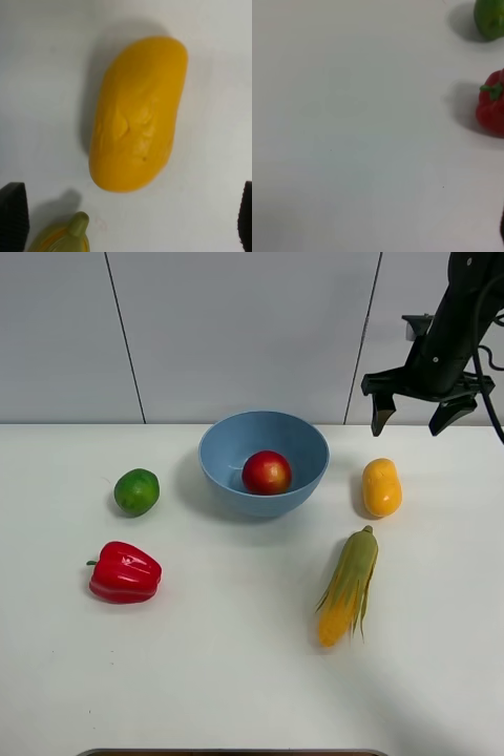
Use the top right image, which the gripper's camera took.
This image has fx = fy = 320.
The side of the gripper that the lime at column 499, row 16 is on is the right.
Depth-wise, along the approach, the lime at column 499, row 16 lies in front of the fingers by 13.3 in.
